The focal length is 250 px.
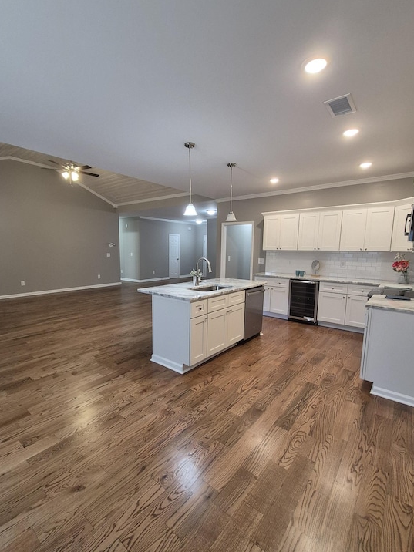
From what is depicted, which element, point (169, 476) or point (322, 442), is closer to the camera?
point (169, 476)

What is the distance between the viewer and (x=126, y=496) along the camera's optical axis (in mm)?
1408

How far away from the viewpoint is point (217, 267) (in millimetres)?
6829

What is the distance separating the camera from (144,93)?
2282mm

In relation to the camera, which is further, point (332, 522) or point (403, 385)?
point (403, 385)

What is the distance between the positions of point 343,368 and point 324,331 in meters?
1.57

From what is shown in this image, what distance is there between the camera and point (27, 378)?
2711mm

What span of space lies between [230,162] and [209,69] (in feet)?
6.77

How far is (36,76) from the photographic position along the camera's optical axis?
2059 mm

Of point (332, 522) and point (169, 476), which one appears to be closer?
point (332, 522)

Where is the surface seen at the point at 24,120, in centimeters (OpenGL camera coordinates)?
(-195, 164, -273)

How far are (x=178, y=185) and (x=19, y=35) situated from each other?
3.92 meters

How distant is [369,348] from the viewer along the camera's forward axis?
260 cm

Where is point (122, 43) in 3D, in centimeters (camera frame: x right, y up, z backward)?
(-57, 154, -175)

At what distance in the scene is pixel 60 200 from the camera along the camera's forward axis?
790 centimetres

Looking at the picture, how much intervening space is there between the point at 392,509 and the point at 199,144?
3.80 meters

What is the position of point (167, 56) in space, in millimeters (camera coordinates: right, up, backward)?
(-281, 1544, -1859)

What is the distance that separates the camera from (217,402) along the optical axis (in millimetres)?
2333

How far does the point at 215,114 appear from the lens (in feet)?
8.61

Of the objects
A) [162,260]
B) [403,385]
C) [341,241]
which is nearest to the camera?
[403,385]

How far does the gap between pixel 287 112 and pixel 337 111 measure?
465 mm

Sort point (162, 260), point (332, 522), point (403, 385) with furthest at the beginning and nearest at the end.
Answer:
point (162, 260) → point (403, 385) → point (332, 522)

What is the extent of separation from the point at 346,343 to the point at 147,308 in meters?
4.20
